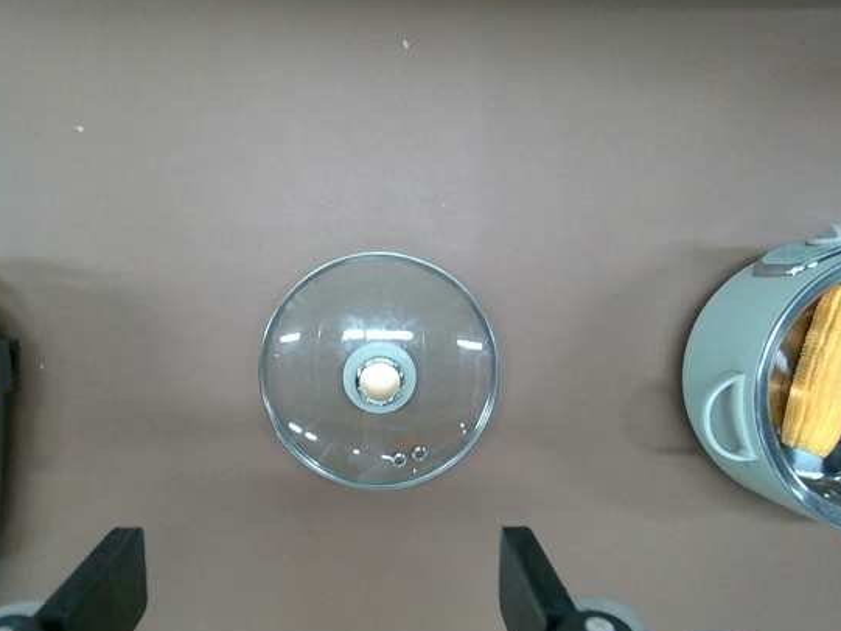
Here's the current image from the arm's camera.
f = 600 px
Along the gripper's pointing direction, the lid at [380, 345] lies ahead of the fingertips by 0.426 m.
The lateral shift required before the jaws line up with the lid at [380, 345] is 0.027 m to the right.
